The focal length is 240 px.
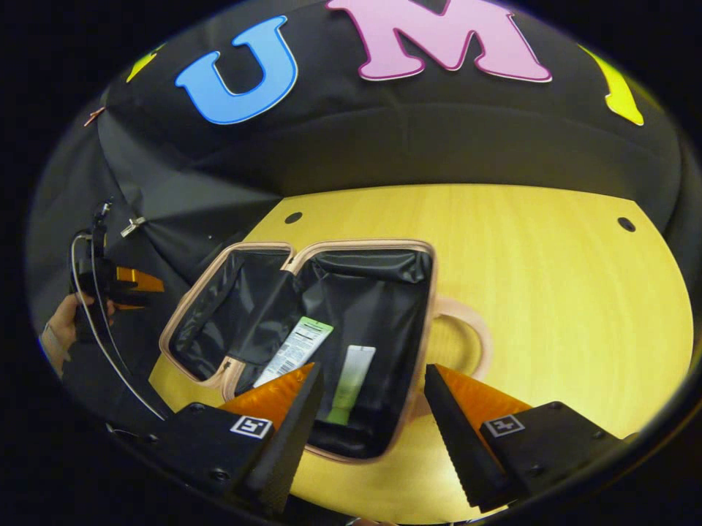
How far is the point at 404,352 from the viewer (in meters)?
0.261

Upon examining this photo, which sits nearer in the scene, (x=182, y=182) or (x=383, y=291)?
(x=383, y=291)

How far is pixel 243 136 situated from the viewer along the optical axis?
47.3cm

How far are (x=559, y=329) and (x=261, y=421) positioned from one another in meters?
0.360

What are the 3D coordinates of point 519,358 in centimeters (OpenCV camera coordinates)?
(21.4, 13.9, 21.9)

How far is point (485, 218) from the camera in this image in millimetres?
410

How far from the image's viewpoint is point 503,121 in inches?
11.90

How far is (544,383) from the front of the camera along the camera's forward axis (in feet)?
0.582

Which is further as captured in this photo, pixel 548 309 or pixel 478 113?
pixel 478 113

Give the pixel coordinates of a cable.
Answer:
(104,352)

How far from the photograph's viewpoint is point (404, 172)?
0.517 meters

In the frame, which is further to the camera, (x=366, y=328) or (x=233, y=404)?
(x=366, y=328)

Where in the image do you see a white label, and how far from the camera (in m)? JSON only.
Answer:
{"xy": [297, 349], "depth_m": 0.312}

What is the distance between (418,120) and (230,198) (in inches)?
25.18

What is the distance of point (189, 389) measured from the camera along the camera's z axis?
366 mm

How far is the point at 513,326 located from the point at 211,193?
0.889 m

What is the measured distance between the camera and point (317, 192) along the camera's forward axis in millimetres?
670

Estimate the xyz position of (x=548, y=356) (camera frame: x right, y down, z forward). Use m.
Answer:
(0.255, 0.139, 0.200)

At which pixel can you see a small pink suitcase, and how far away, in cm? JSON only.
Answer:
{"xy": [243, 255], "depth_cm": 49.3}

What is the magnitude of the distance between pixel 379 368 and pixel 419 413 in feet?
0.271

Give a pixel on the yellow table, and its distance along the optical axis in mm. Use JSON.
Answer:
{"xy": [542, 293], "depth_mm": 264}
